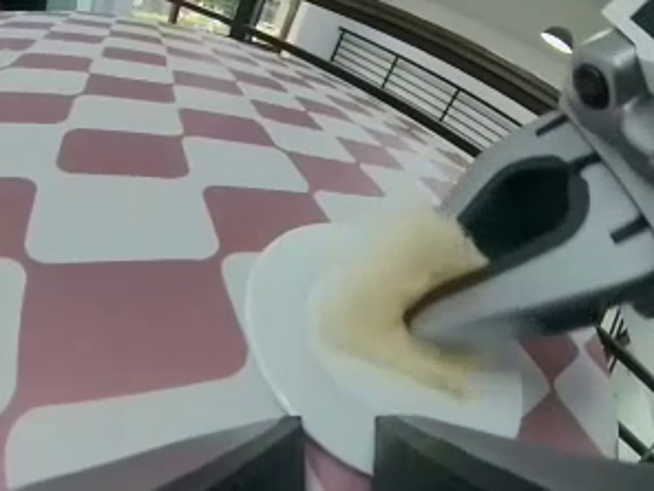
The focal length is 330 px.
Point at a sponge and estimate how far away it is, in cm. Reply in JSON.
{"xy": [418, 251], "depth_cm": 13.2}
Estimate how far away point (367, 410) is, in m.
0.133
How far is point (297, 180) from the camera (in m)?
0.259
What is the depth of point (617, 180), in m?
0.096
